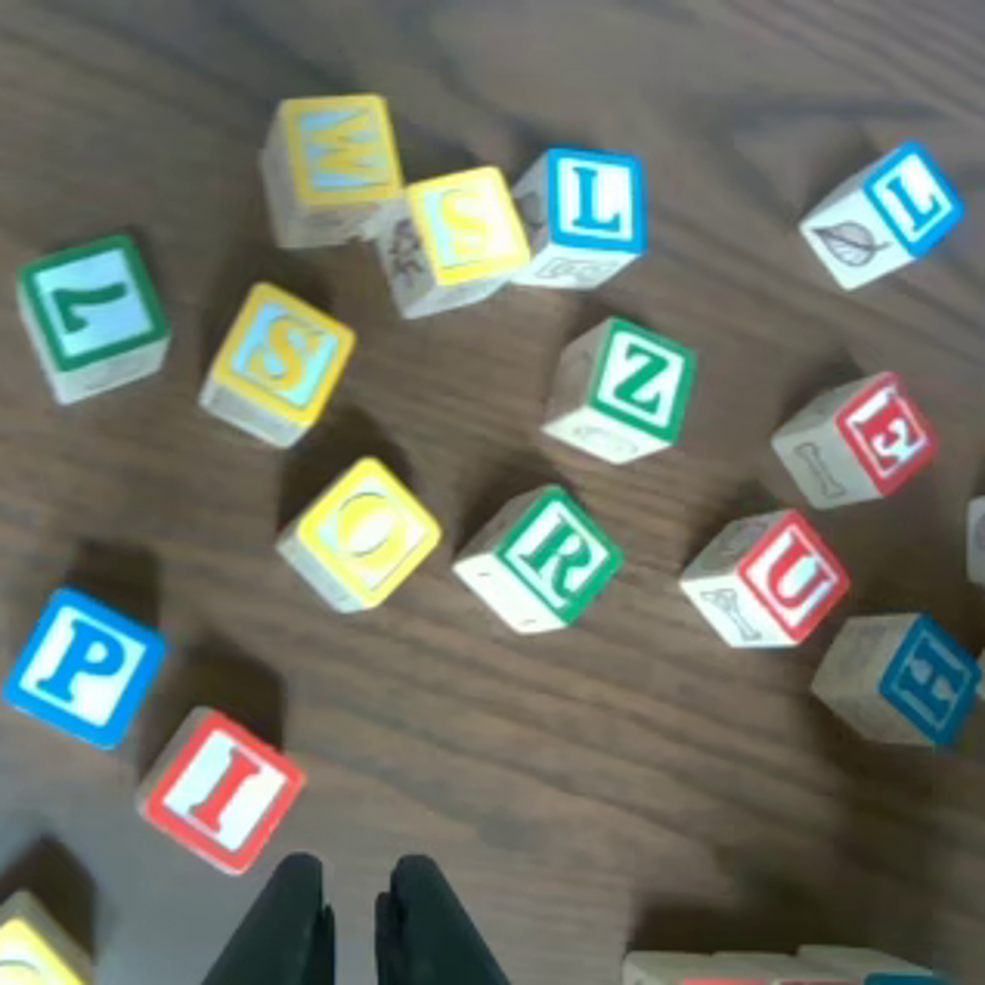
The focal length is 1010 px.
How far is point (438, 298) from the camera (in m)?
0.290
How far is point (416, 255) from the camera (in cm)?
28.2
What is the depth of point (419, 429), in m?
0.302
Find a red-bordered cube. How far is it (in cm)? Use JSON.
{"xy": [224, 785], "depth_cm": 24.7}
